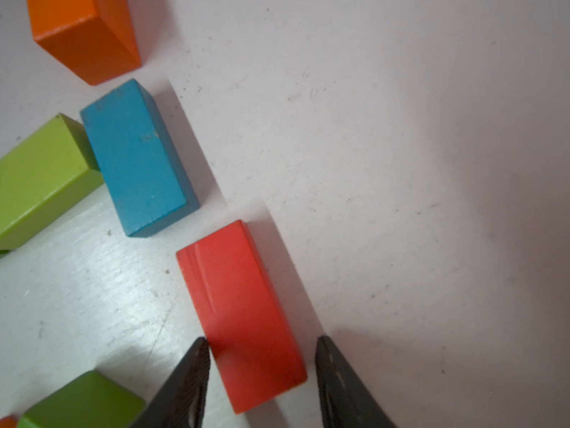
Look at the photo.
I'm aiming for the blue block at (142, 169): left or right from here?
left

Please give the horizontal and the vertical move that line up the jaws with the light green block at (46, 175).
9.8 cm to the left, then 5.4 cm up

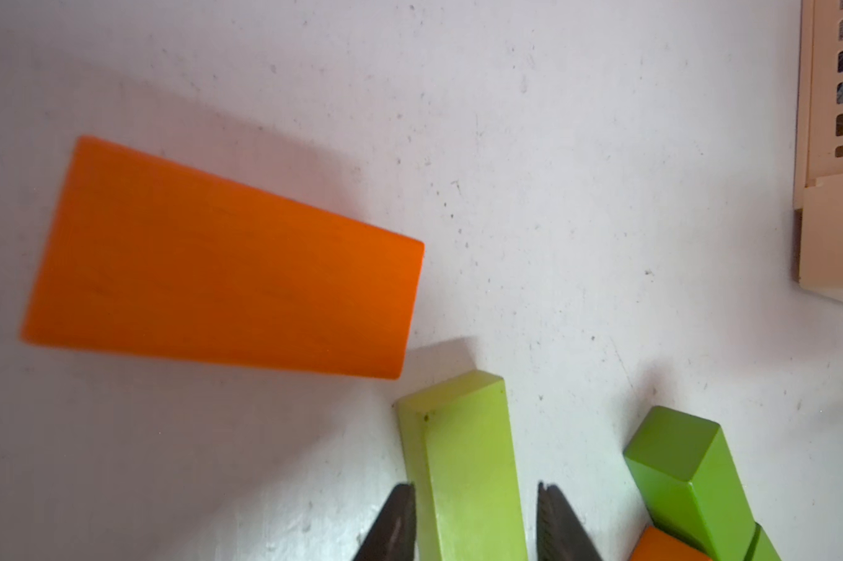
I'm aiming for the green block at (679, 454): left or right from here?
right

Please give the horizontal and the vertical move that line up the jaws with the orange block at (191, 266).
4.7 cm to the left, then 5.8 cm up

